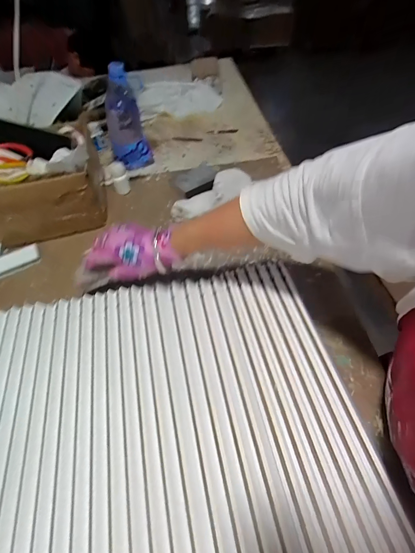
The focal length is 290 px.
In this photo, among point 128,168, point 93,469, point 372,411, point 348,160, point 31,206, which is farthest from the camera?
point 128,168

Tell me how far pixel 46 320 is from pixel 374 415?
1.546ft

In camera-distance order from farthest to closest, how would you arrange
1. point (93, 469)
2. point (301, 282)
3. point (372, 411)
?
point (301, 282) → point (372, 411) → point (93, 469)

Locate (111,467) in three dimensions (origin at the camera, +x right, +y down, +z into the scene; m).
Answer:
(-0.106, 0.210, 0.322)

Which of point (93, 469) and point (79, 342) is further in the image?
point (79, 342)

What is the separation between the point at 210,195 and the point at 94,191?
0.761 ft

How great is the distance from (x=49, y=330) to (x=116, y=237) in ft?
0.556

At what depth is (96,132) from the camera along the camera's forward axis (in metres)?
0.884

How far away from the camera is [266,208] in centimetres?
34.5

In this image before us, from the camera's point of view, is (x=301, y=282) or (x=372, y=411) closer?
(x=372, y=411)

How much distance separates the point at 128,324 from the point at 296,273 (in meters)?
0.294

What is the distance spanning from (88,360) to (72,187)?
0.326 meters

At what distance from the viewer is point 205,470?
31.9 centimetres

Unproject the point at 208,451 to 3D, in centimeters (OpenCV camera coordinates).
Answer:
(0.2, 19.7, 32.9)

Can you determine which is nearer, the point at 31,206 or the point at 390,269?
the point at 390,269

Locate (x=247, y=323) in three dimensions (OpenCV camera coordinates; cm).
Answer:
(5.8, 6.8, 42.3)

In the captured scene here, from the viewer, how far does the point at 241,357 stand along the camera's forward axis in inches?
15.65

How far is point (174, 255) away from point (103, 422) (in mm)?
230

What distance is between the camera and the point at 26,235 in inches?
23.49

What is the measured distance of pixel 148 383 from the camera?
14.73 inches

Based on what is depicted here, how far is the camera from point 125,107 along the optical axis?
0.716 meters

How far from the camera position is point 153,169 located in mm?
822

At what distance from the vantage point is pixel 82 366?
393 millimetres
